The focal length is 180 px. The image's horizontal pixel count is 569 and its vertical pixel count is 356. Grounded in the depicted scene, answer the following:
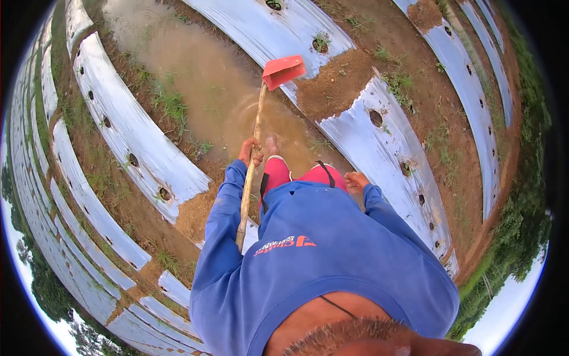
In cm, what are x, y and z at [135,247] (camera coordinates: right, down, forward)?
(-153.1, 80.6, 137.7)

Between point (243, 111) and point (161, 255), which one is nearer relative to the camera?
point (243, 111)

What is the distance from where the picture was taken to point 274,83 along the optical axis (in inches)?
35.79

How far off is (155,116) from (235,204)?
114.5 centimetres

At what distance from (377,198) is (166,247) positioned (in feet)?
6.53

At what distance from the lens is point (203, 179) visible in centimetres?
122.6

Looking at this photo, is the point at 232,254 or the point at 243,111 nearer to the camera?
the point at 232,254

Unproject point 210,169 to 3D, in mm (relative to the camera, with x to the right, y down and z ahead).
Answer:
(-497, -23, 1265)

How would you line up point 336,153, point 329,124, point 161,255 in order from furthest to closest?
point 161,255 > point 336,153 > point 329,124

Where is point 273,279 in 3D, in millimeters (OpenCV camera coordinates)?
(-6, 141, 210)

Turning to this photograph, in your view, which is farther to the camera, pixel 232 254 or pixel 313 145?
pixel 313 145

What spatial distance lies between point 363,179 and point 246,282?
54.5 cm

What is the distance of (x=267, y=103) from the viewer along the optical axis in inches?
45.58

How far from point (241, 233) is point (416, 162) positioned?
1332 mm

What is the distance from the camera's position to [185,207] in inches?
46.19

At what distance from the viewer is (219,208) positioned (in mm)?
460

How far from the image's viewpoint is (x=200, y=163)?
1238 mm

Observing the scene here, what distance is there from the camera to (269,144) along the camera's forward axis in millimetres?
1227

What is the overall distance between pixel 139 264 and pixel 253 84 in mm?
2197

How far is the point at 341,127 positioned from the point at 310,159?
335mm

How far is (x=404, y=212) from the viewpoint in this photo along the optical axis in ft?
4.03

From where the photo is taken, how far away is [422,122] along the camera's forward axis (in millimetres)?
1165

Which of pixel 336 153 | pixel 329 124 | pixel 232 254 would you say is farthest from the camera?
pixel 336 153
